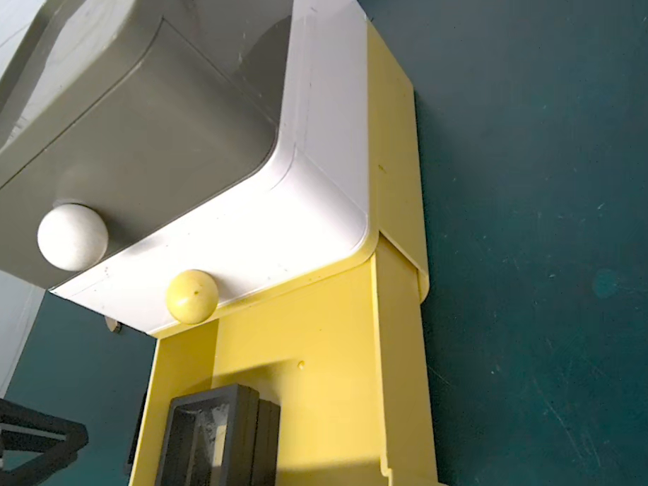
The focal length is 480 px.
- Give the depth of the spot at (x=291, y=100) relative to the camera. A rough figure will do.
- Approximately 9 inches.
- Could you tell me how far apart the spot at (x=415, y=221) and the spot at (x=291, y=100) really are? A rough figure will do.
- Roughly 5 inches in a straight line.
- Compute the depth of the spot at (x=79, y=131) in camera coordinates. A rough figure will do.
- Roughly 7 inches from the viewpoint.
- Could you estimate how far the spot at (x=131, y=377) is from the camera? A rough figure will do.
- It's 18 inches away.
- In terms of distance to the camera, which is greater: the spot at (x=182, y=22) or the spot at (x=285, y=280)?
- Probably the spot at (x=285, y=280).
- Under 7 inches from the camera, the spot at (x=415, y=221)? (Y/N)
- N
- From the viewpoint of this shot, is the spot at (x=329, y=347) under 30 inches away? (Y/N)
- Y
